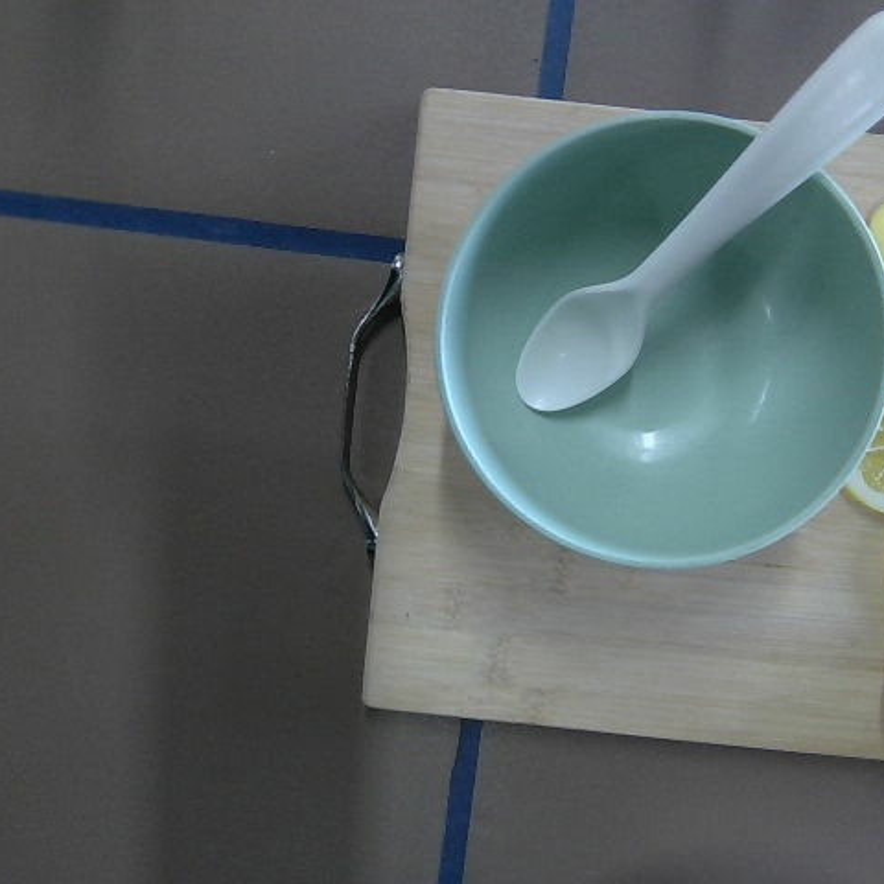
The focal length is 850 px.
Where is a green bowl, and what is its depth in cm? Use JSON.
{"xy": [739, 424], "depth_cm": 29.3}
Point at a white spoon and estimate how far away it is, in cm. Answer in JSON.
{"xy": [582, 345], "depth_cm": 29.0}
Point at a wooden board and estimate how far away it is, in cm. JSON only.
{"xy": [767, 649], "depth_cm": 33.2}
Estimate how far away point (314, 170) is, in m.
0.33
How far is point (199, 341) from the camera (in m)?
0.34
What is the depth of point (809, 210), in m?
0.26
